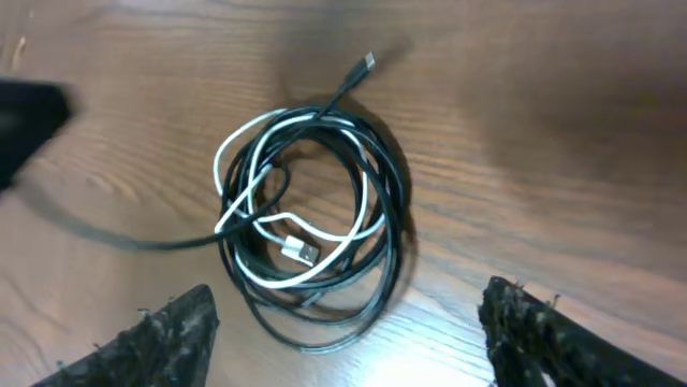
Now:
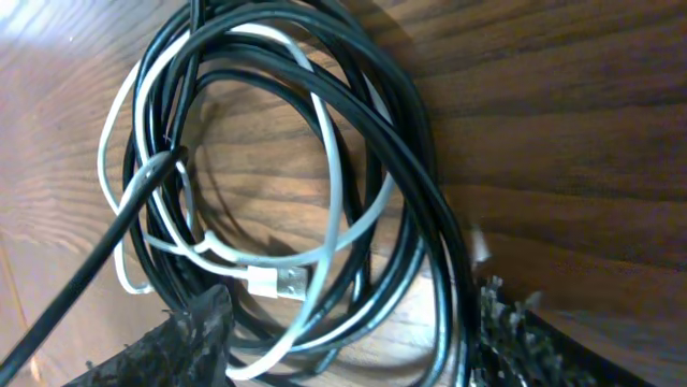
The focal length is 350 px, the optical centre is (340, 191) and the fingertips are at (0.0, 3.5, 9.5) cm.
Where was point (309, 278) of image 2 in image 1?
[319, 254]
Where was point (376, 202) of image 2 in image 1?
[371, 228]
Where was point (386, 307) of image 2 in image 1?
[354, 277]
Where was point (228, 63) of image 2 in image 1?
[322, 137]
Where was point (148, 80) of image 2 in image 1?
[278, 125]
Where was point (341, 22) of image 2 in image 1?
[385, 150]
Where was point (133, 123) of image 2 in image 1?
[255, 142]
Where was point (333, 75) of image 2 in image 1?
[373, 168]
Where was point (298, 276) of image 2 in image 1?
[313, 252]
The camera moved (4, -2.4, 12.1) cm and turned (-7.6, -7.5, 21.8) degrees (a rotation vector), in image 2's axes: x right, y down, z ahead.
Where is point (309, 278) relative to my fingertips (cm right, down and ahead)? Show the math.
In image 1: (319, 254)
Lens distortion: small
Corrected for the turn = (319, 254) rotated by (7.6, 7.5, -21.8) degrees = (380, 203)
Parallax in y = 203 - 278 = -75 px
Pixels from centre = 203 - 191 = 12 px
Depth = (focal length * move down - pixels from centre * move ahead) / parallax = (350 * (-2.4) - 12 * 12.1) / (-75) = (-840 - 145.2) / (-75) = -985.2 / (-75) = 13.1 cm
Right of the camera = (x - centre x) * depth / focal length = (309 - 340) * 13.1 / 350 = -1.2 cm
Down from the camera = (y - centre y) * depth / focal length = (278 - 191) * 13.1 / 350 = 3.3 cm
Offset = (right, down, depth) - fingertips = (-1.2, 3.3, 13.1) - (0.0, 3.5, 9.5) = (-1.2, -0.2, 3.6) cm
If I closed now, would that point be between the fingertips? no
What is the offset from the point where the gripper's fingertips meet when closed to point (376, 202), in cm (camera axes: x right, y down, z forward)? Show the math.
In image 1: (371, 228)
Lens distortion: small
Corrected for the turn = (371, 228) rotated by (7.6, 7.5, -21.8) degrees = (420, 160)
Parallax in x = 420 - 376 = 44 px
Pixels from centre = 420 - 340 = 80 px
Depth = (focal length * move right - pixels from centre * move ahead) / parallax = (350 * 4 - 80 * 12.1) / 44 = (1400 - 968) / 44 = 432 / 44 = 9.8 cm
Right of the camera = (x - centre x) * depth / focal length = (376 - 340) * 9.8 / 350 = 1.0 cm
Down from the camera = (y - centre y) * depth / focal length = (202 - 191) * 9.8 / 350 = 0.3 cm
Offset = (right, down, depth) - fingertips = (1.0, 0.3, 9.8) - (0.0, 3.5, 9.5) = (1.0, -3.2, 0.3) cm
If I closed now, would that point be between the fingertips? no
